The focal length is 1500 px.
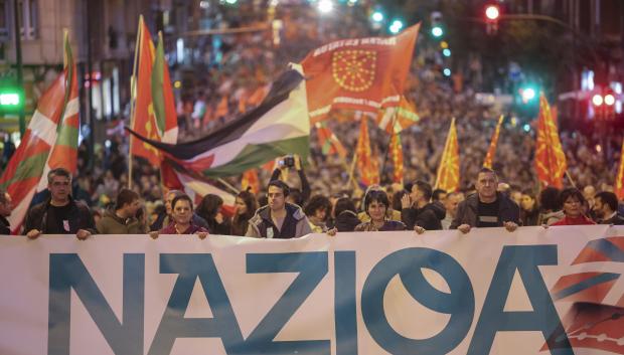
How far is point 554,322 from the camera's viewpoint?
9359 mm

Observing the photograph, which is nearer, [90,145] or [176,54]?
[90,145]

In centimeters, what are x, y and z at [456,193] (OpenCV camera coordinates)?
(142, 16, 1477)

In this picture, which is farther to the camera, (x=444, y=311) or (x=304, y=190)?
(x=304, y=190)

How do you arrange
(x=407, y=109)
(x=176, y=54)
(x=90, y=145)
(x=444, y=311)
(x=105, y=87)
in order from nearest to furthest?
(x=444, y=311), (x=407, y=109), (x=90, y=145), (x=105, y=87), (x=176, y=54)

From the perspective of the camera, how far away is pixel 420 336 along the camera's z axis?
30.6 ft

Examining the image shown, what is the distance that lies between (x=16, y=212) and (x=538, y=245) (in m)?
5.18

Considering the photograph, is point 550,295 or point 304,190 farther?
point 304,190

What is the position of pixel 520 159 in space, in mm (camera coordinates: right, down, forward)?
(4384, -380, 31438)

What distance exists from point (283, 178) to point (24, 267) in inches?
311

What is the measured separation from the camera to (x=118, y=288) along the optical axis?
9.41 meters

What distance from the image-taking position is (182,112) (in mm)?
54719

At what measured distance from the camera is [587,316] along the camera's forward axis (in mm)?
9359

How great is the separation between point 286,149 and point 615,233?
588 cm

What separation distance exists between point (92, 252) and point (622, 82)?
37.2m

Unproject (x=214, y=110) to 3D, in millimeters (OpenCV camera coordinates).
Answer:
(-3817, -2650, 58844)

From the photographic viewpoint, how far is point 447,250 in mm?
9453

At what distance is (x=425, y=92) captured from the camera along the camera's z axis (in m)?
69.7

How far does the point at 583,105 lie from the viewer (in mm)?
52562

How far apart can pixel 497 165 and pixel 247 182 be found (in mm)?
8641

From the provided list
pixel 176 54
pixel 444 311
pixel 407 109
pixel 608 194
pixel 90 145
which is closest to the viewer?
pixel 444 311

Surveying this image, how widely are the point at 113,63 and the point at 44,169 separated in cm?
3437

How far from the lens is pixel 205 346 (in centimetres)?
931
